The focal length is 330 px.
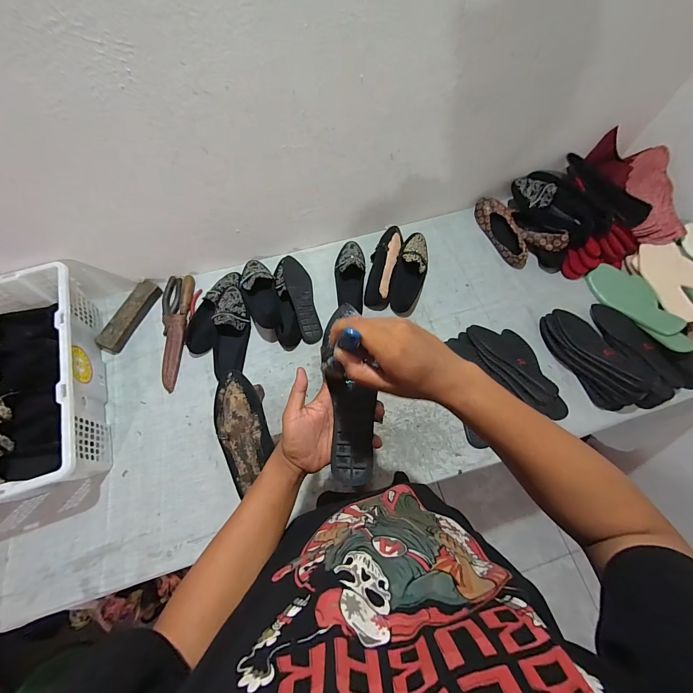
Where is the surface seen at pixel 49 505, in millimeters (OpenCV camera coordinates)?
(-632, 338, 700)

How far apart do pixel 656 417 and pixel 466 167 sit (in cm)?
116.8

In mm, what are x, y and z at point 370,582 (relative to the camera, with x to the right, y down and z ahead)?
(20, 199, 276)

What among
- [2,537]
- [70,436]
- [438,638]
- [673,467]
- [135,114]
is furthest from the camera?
[673,467]

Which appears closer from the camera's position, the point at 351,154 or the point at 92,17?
the point at 92,17

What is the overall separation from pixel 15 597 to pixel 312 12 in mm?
1159

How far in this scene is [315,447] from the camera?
44.0cm

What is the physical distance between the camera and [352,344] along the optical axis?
1.046ft

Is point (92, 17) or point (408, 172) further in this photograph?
point (408, 172)

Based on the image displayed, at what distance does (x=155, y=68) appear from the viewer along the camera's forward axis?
504 mm

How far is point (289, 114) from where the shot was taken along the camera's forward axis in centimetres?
62.5

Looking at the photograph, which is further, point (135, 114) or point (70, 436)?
point (70, 436)

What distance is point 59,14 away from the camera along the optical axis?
0.429 meters

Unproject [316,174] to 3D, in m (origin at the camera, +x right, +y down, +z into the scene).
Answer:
(-0.069, -0.396, 0.756)

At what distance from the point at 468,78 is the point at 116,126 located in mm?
672

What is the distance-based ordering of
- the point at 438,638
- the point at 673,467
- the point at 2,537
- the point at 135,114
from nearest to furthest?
1. the point at 438,638
2. the point at 135,114
3. the point at 2,537
4. the point at 673,467

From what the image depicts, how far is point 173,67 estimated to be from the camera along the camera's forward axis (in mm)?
510

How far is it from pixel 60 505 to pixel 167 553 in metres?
0.266

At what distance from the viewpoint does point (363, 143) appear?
71.8cm

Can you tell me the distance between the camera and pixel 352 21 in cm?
52.3

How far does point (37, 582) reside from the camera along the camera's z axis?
643mm

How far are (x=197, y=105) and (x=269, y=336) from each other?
0.481m

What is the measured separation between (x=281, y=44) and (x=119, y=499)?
90.5 centimetres
